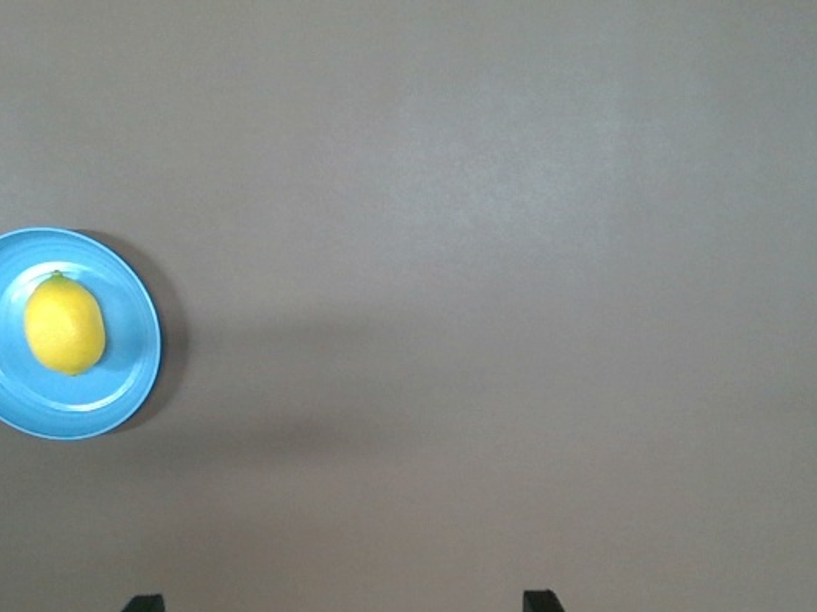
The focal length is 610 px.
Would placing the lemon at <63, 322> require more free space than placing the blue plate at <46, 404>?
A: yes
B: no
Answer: B
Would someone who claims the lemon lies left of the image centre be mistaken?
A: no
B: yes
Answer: A
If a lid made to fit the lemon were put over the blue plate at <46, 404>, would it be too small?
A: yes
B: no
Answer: A
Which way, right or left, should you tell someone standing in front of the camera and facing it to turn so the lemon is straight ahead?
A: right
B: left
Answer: A
